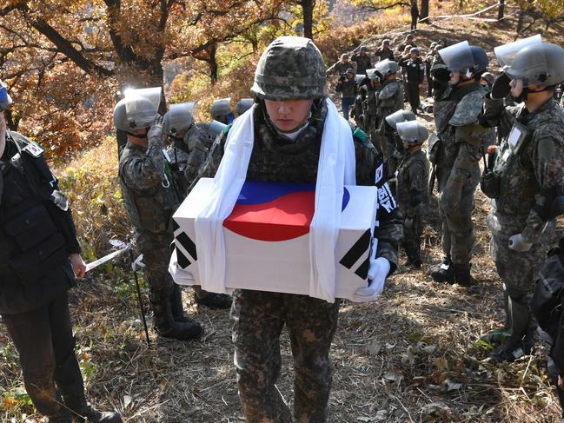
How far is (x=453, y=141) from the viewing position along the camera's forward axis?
4.96 meters

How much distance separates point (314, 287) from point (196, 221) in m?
0.60

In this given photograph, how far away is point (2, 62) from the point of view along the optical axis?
1434 centimetres

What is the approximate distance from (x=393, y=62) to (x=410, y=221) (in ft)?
13.0

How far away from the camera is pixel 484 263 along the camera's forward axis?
5559mm

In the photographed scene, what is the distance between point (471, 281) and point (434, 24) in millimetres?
23543

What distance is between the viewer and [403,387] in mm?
3490

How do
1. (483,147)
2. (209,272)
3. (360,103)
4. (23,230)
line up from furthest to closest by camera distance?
(360,103) > (483,147) > (23,230) > (209,272)

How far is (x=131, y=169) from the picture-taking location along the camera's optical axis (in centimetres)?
370

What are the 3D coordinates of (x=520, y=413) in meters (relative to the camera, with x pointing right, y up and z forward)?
(1.51, -1.28, 3.06)

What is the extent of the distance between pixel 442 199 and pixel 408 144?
2.91ft

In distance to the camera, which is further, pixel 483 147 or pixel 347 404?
pixel 483 147

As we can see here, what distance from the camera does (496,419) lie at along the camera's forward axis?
10.2 feet

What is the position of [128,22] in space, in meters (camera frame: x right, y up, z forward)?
(-3.29, 4.05, 10.37)

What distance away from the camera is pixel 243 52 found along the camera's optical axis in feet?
100

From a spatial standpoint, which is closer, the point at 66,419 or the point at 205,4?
the point at 66,419

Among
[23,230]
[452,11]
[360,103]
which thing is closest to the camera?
[23,230]

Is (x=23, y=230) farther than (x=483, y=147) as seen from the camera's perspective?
No

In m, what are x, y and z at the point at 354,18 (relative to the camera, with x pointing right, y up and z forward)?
(11.35, 30.35, 76.25)

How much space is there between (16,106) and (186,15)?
21.5 feet

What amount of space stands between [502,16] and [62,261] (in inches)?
1109

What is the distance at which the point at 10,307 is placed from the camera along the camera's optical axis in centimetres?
270

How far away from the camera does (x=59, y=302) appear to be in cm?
298
